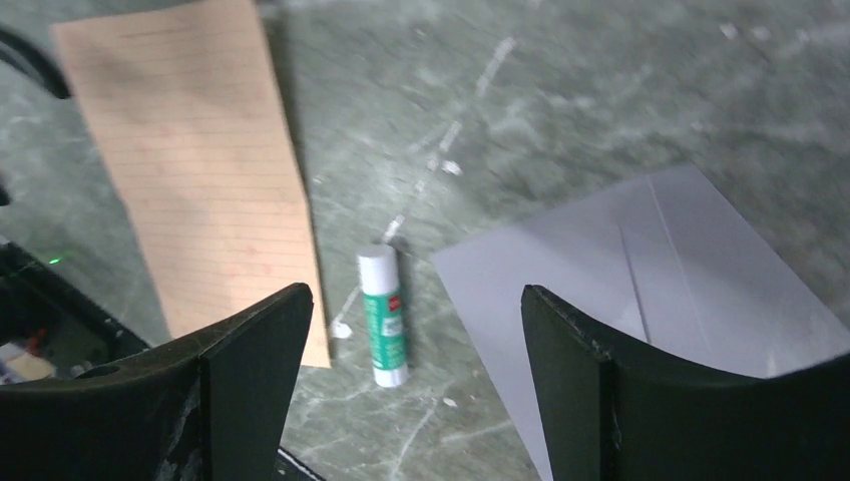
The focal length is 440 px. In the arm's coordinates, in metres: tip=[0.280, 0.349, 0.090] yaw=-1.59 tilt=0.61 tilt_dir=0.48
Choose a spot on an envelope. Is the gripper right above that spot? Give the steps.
Envelope: at (648, 253)
Spot straight below the gripper: (472, 226)
Error right in the picture ≈ 0.082 m
Error up in the picture ≈ -0.004 m
Picture right, in the arm's axes = (cos(yaw), sin(yaw)) = (cos(-1.59), sin(-1.59)) = (-0.019, -1.000)
Picture up, in the arm's axes = (-sin(yaw), cos(yaw)) = (1.000, -0.019)
Move = error right * picture right + error up * picture up = 0.082 * (-0.019, -1.000) + (-0.004) * (1.000, -0.019) = (-0.006, -0.082) m
New position = tip + move = (0.280, 0.349) + (-0.006, -0.082) = (0.274, 0.267) m
Distance to move = sqrt((-0.006)^2 + (-0.082)^2) = 0.082 m
Lined up (within 0.02 m)? 0.082 >= 0.02, so no
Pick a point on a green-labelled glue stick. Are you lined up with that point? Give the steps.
Green-labelled glue stick: at (376, 256)
Spot straight below the gripper: (472, 226)
Error right in the picture ≈ -0.047 m
Error up in the picture ≈ -0.016 m
Picture right, in the arm's axes = (cos(yaw), sin(yaw)) = (cos(-1.59), sin(-1.59)) = (-0.019, -1.000)
Picture up, in the arm's axes = (-sin(yaw), cos(yaw)) = (1.000, -0.019)
Move = error right * picture right + error up * picture up = -0.047 * (-0.019, -1.000) + (-0.016) * (1.000, -0.019) = (-0.015, 0.047) m
New position = tip + move = (0.280, 0.349) + (-0.015, 0.047) = (0.265, 0.396) m
Distance to move = sqrt((-0.015)^2 + 0.047^2) = 0.049 m
Lined up (within 0.02 m)? 0.049 >= 0.02, so no
